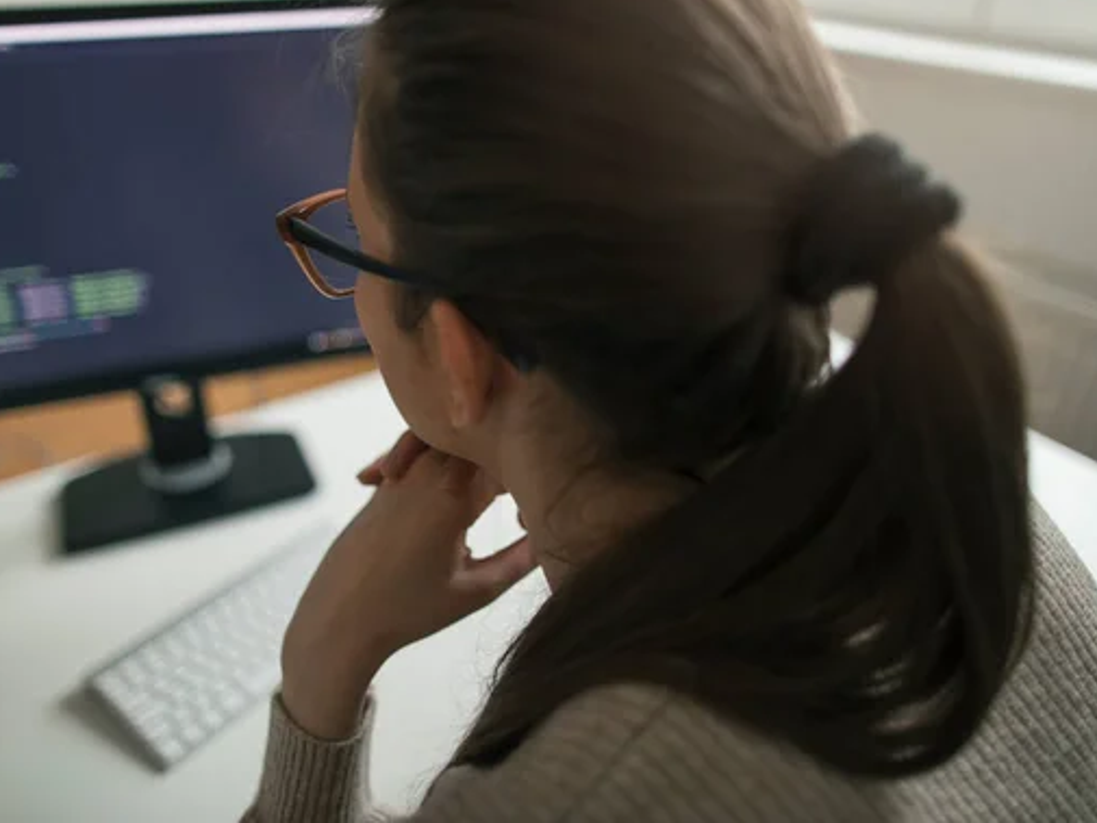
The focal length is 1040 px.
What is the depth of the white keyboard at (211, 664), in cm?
81.1
